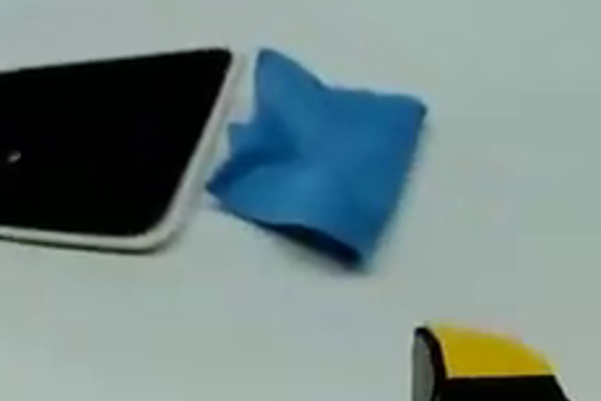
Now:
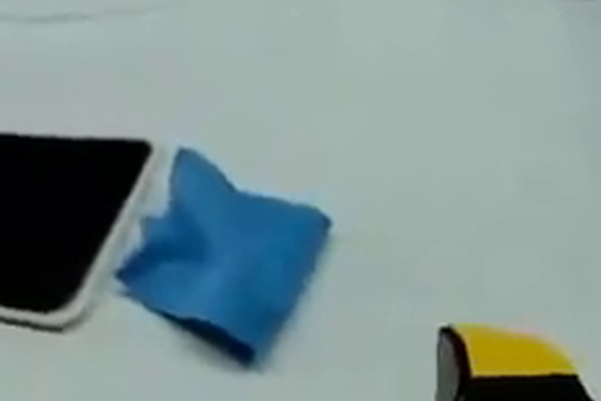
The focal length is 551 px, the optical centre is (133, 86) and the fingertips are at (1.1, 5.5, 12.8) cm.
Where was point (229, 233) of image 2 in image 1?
[322, 131]
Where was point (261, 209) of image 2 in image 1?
[353, 103]
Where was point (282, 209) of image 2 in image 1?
[374, 101]
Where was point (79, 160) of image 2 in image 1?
[158, 76]
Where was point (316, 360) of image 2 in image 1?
[423, 259]
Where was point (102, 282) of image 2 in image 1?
[193, 198]
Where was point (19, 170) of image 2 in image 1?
[98, 97]
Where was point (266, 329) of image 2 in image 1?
[370, 229]
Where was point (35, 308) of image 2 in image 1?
[124, 233]
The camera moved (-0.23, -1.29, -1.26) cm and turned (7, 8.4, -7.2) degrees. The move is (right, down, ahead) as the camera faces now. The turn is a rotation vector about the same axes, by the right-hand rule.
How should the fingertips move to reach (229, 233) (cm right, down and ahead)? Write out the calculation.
Match in image 1: (322, 131)
Lens distortion: too large to triangulate
Depth by eye ~ 25.4 cm
Right of the camera ~ 4.6 cm
Down from the camera ~ 7.0 cm
Offset = (right, down, depth) - fingertips = (4.6, 7.0, 25.4) - (1.1, 5.5, 12.8) = (3.5, 1.5, 12.6) cm
Would closing now pinch that exact spot? no
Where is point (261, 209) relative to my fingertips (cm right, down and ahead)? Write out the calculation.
Match in image 1: (353, 103)
Lens distortion: too large to triangulate
Depth by eye ~ 26.6 cm
Right of the camera ~ 6.4 cm
Down from the camera ~ 6.2 cm
Offset = (right, down, depth) - fingertips = (6.4, 6.2, 26.6) - (1.1, 5.5, 12.8) = (5.3, 0.7, 13.8) cm
Would closing now pinch that exact spot? no
